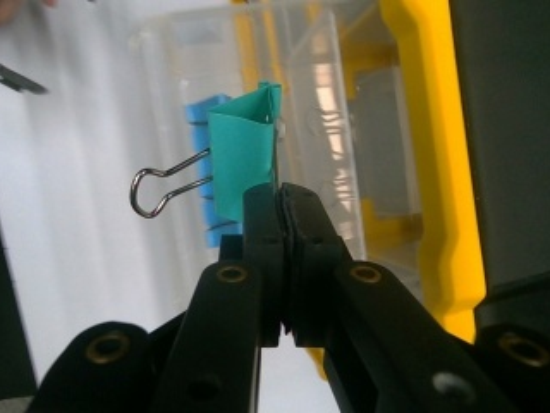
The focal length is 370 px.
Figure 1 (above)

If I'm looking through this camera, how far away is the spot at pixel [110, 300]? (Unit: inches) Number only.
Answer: 16.4
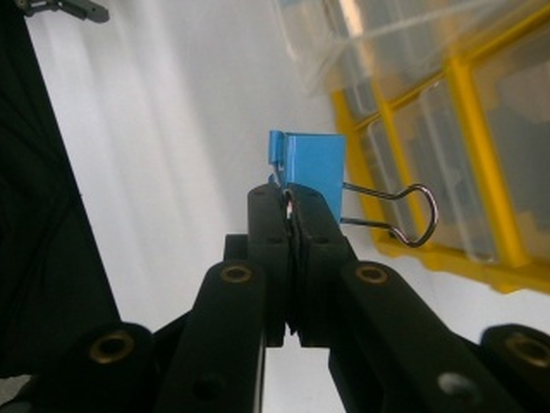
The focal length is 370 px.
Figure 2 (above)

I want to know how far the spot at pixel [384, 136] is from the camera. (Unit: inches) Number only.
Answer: 13.2
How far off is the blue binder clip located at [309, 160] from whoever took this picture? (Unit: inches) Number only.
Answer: 5.4
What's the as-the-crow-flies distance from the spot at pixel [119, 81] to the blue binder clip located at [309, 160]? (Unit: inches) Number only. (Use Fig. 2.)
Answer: 13.6
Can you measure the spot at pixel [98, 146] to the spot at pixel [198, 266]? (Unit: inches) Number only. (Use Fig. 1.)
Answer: 6.9
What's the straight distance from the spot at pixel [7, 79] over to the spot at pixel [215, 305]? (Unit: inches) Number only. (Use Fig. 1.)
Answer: 13.4
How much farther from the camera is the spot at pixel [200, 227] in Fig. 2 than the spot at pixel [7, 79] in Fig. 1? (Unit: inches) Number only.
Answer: 4.7
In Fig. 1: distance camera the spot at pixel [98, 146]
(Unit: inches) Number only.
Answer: 15.8
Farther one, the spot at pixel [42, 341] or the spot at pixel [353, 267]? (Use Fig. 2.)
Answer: spot at pixel [42, 341]
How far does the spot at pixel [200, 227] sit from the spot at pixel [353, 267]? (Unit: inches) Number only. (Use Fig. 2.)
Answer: 13.9
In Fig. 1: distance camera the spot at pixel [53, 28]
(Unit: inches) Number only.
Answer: 15.1
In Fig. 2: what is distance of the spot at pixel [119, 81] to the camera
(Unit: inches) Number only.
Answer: 15.9
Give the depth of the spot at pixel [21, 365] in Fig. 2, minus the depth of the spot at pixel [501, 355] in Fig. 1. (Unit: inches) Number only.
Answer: 16.2
